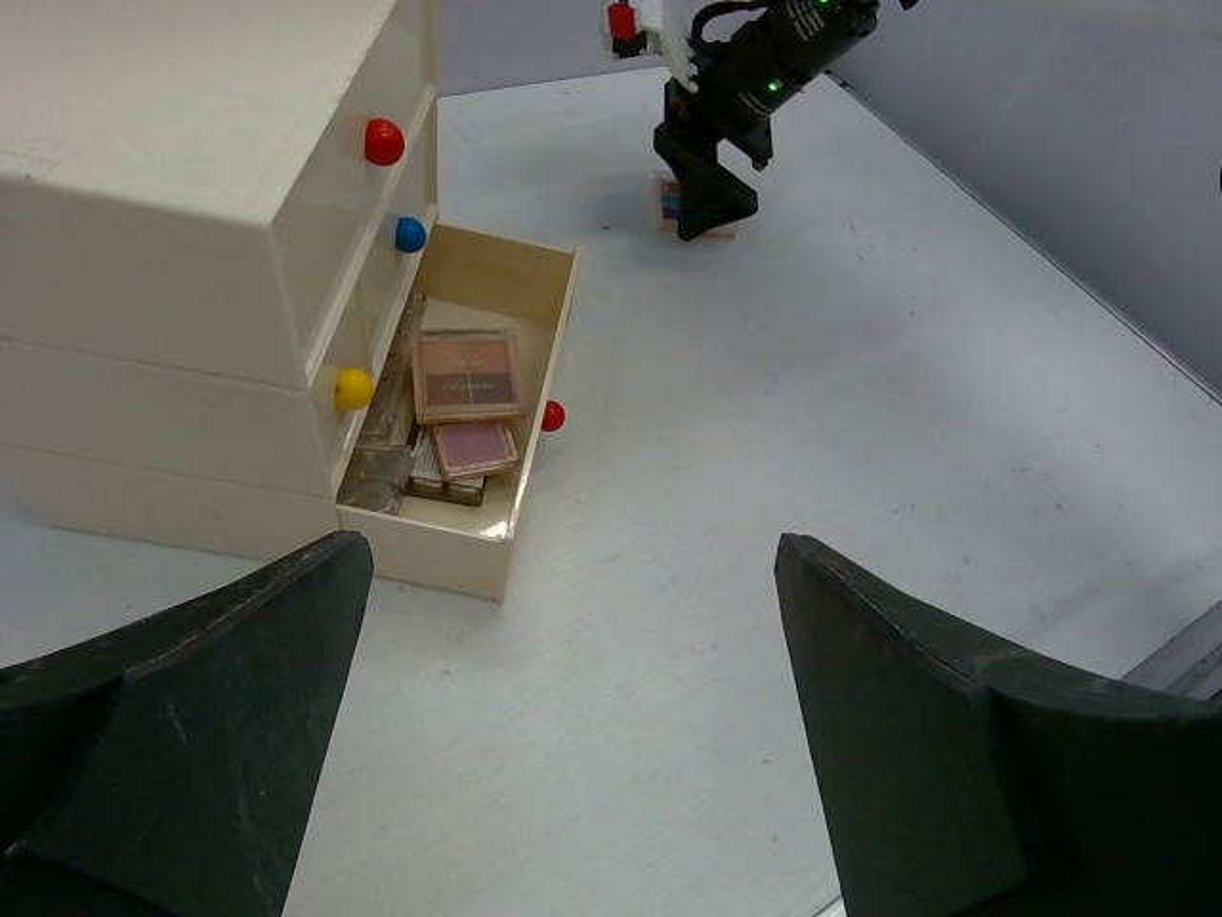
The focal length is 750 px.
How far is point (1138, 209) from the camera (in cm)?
68.0
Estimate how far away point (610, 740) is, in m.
0.390
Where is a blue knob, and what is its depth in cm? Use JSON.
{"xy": [409, 230], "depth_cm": 40.4}
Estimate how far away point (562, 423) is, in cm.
45.8
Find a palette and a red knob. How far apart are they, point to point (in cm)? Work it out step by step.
Palette: pixel (464, 371), depth ≈ 46.9 cm
Red knob: pixel (384, 138), depth ≈ 31.9 cm
Offset across the image ≈ 8.2 cm
Depth offset = 46.9 - 31.9 = 15.0 cm
Total distance = √(offset across the image² + depth offset²) = √(8.2² + 15.0²) = 17.1 cm
